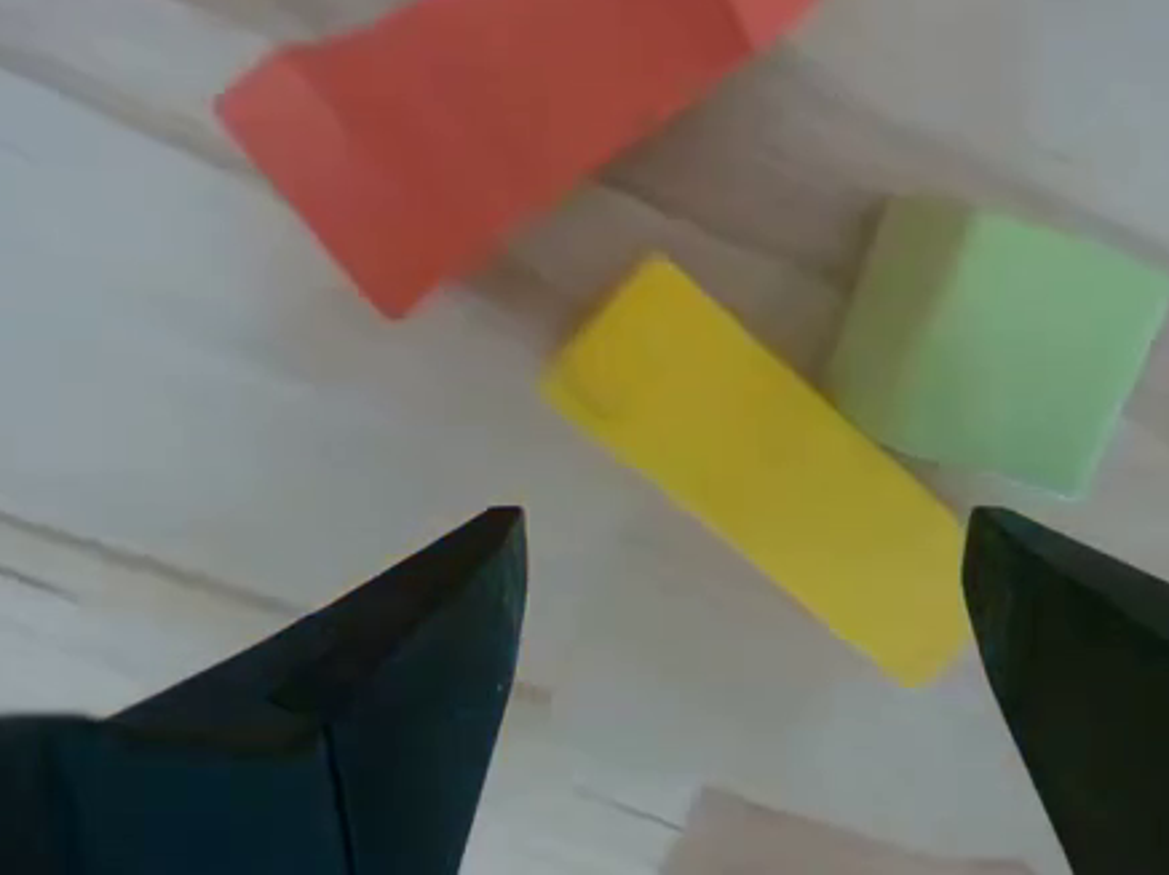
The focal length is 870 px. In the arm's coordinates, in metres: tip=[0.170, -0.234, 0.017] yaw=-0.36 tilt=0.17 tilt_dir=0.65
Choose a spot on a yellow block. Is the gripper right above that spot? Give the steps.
Yellow block: at (766, 469)
Going straight down, the gripper lands at: (746, 527)
Offset right in the image ≈ 0.003 m
Offset up in the image ≈ 0.007 m
Image right, in the arm's axes = (cos(yaw), sin(yaw)) = (cos(-0.36), sin(-0.36)) = (0.936, -0.352)
Image up, in the arm's axes = (-sin(yaw), cos(yaw)) = (0.352, 0.936)
Move = offset right · image right + offset up · image up = 0.003 · (0.936, -0.352) + 0.007 · (0.352, 0.936) = (0.005, 0.005) m
Goal = tip + move = (0.170, -0.234) + (0.005, 0.005) = (0.175, -0.229) m
Distance to move = √(0.005² + 0.005²) = 0.007 m
Lined up (within 0.02 m)? 0.007 < 0.02, so yes
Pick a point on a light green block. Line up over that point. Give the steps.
Light green block: at (1001, 346)
Going straight down, the gripper lands at: (746, 527)
Offset right in the image ≈ 0.027 m
Offset up in the image ≈ 0.026 m
Image right, in the arm's axes = (cos(yaw), sin(yaw)) = (cos(-0.36), sin(-0.36)) = (0.936, -0.352)
Image up, in the arm's axes = (-sin(yaw), cos(yaw)) = (0.352, 0.936)
Move = offset right · image right + offset up · image up = 0.027 · (0.936, -0.352) + 0.026 · (0.352, 0.936) = (0.034, 0.015) m
Goal = tip + move = (0.170, -0.234) + (0.034, 0.015) = (0.204, -0.219) m
Distance to move = √(0.034² + 0.015²) = 0.037 m
Lined up before the move (within 0.02 m)? 0.037 ≥ 0.02, so no
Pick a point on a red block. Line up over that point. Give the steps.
Red block: at (509, 86)
Going straight down, the gripper lands at: (746, 527)
Offset right in the image ≈ -0.028 m
Offset up in the image ≈ 0.055 m
Image right, in the arm's axes = (cos(yaw), sin(yaw)) = (cos(-0.36), sin(-0.36)) = (0.936, -0.352)
Image up, in the arm's axes = (-sin(yaw), cos(yaw)) = (0.352, 0.936)
Move = offset right · image right + offset up · image up = -0.028 · (0.936, -0.352) + 0.055 · (0.352, 0.936) = (-0.007, 0.061) m
Goal = tip + move = (0.170, -0.234) + (-0.007, 0.061) = (0.163, -0.173) m
Distance to move = √((-0.007)² + 0.061²) = 0.061 m
Lined up before the move (within 0.02 m)? 0.061 ≥ 0.02, so no
